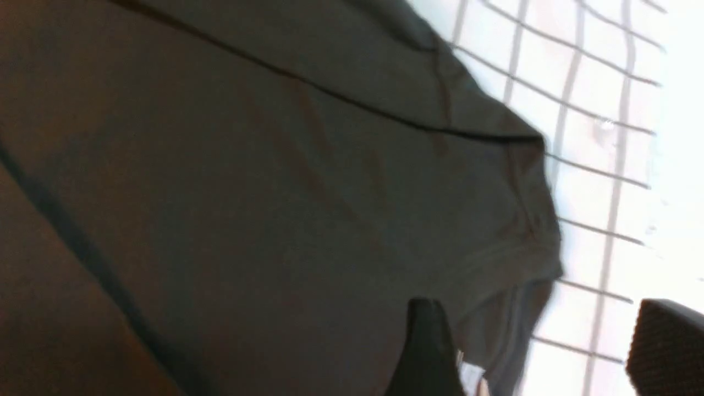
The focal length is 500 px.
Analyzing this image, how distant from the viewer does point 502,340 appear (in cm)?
29.8

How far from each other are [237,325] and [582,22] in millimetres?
309

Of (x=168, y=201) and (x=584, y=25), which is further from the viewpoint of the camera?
(x=584, y=25)

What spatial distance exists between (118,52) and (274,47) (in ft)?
0.24

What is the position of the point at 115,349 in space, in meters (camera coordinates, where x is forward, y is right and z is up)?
(0.216, -0.106, -0.061)

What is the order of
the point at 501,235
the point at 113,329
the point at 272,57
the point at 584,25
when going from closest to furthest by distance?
the point at 113,329 → the point at 272,57 → the point at 501,235 → the point at 584,25

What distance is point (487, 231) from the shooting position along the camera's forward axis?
304 millimetres

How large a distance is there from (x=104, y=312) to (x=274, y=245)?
0.261ft

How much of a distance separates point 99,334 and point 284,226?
0.307 ft

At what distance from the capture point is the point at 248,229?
0.24 meters

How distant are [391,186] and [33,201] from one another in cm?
17.0

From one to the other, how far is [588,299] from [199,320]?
24.4 cm

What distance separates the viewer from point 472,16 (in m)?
0.32

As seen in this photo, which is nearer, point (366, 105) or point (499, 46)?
point (366, 105)

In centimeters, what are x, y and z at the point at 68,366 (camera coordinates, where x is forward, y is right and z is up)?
(20.8, -12.2, -6.6)

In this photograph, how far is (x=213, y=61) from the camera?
24.6 cm

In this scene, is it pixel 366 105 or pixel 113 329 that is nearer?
pixel 113 329

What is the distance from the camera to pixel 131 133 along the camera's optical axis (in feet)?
0.75

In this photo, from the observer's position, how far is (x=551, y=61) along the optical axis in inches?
13.37

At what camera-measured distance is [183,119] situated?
0.780 ft

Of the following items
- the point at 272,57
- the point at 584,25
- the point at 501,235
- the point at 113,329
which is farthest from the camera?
the point at 584,25

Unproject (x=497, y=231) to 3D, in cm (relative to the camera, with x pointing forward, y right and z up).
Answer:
(30.7, 8.3, -1.5)

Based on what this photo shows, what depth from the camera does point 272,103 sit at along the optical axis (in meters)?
0.26
